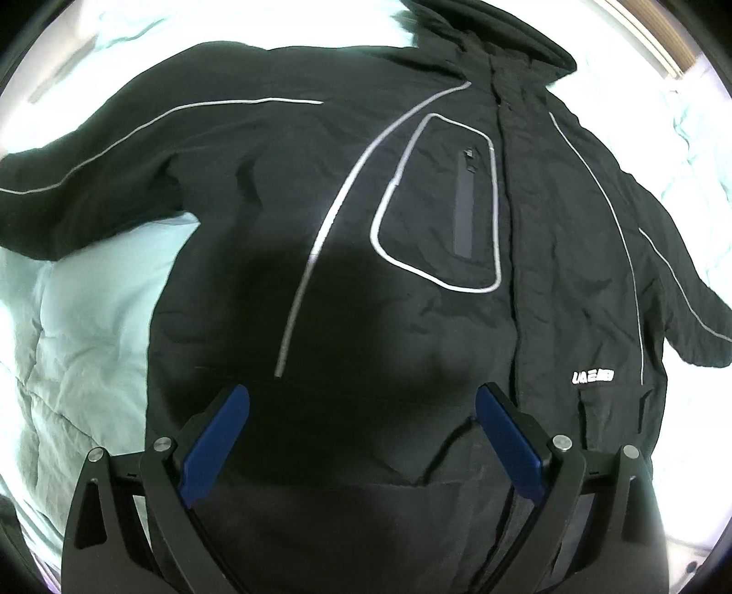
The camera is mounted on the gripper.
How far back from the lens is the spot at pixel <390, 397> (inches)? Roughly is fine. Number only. 6
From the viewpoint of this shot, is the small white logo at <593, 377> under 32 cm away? Yes
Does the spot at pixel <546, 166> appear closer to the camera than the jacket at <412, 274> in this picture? No
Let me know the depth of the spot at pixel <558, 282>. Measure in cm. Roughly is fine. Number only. 19
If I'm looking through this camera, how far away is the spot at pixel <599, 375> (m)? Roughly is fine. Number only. 0.18
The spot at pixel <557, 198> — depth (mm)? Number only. 211
